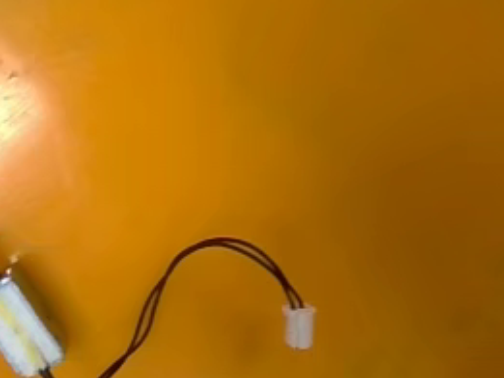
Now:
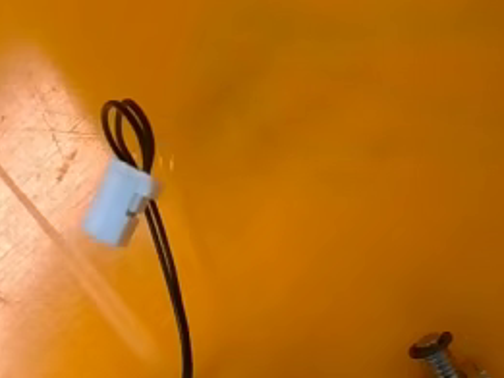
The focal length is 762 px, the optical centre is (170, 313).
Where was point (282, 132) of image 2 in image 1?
out of view
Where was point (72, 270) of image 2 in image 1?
out of view
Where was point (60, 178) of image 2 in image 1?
out of view
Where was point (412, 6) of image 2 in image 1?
out of view
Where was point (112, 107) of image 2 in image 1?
out of view
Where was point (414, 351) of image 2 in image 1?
out of view
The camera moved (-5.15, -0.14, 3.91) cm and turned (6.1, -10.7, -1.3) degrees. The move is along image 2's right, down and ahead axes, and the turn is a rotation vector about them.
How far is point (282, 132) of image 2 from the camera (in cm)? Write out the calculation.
Match in image 1: out of view, so can't triangulate
Estimated depth ≈ 12.0 cm
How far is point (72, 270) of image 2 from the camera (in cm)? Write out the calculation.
Match in image 1: out of view, so can't triangulate
Estimated depth ≈ 13.0 cm
